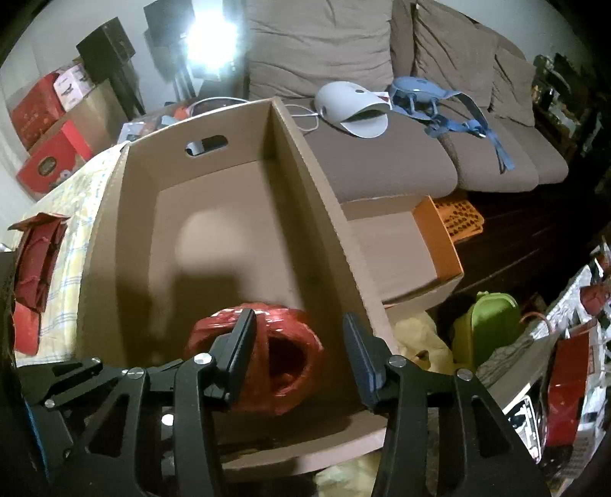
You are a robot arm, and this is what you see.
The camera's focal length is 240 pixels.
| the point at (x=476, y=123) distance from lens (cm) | 50.3 |
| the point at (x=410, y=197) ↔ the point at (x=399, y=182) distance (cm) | 6.8 |
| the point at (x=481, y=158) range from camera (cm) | 52.6 |
